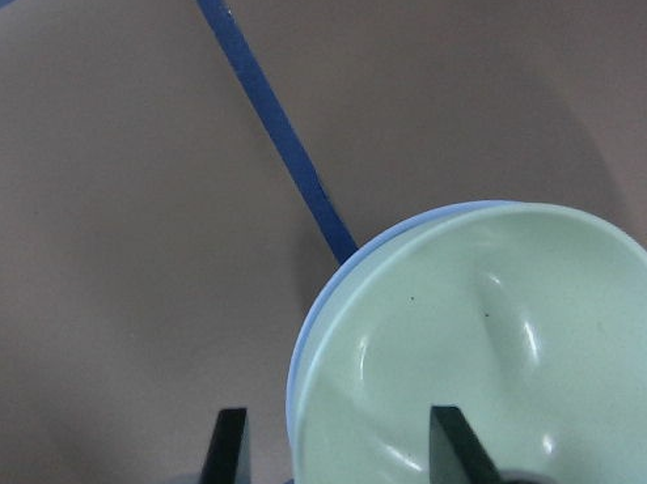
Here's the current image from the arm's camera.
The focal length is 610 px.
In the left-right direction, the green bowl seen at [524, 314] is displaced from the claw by 3.1 inches to the right.
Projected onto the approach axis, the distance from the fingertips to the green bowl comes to 3.1 inches.
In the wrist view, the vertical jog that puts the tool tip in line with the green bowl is 0.5 inches up.
